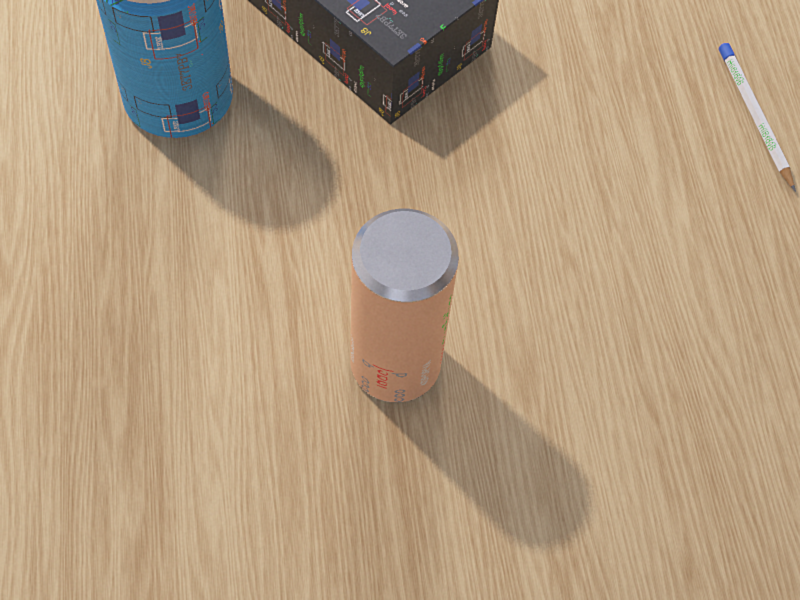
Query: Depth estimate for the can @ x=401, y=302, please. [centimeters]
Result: The scene depth at the can @ x=401, y=302 is 60.1 centimetres.
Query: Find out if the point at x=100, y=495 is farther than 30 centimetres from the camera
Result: Yep.
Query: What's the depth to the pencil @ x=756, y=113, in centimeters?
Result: From the lens, the pencil @ x=756, y=113 is about 81.4 centimetres away.
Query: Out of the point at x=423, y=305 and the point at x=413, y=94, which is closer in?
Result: Between the point at x=423, y=305 and the point at x=413, y=94, the one more in the foreground is the point at x=423, y=305.
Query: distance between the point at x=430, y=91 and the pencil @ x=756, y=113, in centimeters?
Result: The direct distance between the point at x=430, y=91 and the pencil @ x=756, y=113 works out to 21.5 centimetres.
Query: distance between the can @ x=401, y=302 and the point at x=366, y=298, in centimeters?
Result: The real-world distance between the can @ x=401, y=302 and the point at x=366, y=298 is approximately 2.2 centimetres.
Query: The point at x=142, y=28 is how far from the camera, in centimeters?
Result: The distance from the camera to the point at x=142, y=28 is 69.4 centimetres.
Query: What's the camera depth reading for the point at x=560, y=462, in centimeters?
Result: From the lens, the point at x=560, y=462 is about 70.3 centimetres away.
